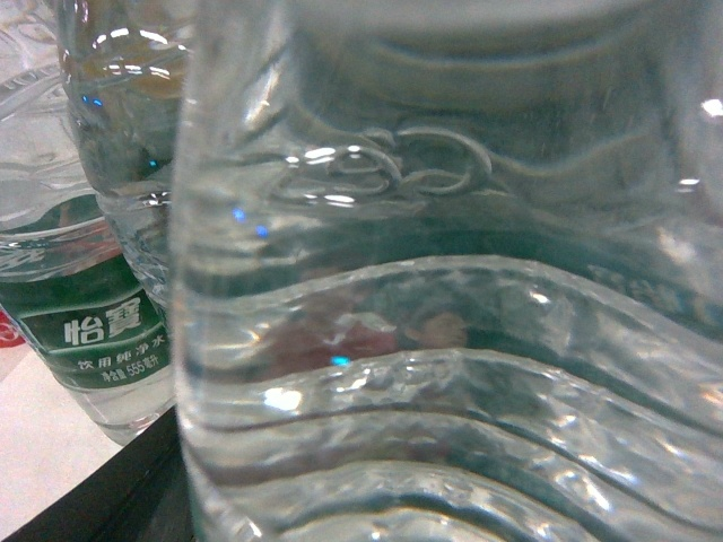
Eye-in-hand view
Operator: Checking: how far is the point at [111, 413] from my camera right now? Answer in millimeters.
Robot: About 179 millimeters.
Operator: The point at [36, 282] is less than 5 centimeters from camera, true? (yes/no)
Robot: no
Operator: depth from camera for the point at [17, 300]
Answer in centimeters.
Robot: Approximately 13.3 centimeters.
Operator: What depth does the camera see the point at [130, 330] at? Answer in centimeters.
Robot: Somewhere near 15.0 centimeters.
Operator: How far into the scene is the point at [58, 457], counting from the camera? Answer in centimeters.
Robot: Estimated at 21.7 centimeters.
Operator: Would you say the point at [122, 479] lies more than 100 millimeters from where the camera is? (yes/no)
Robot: no
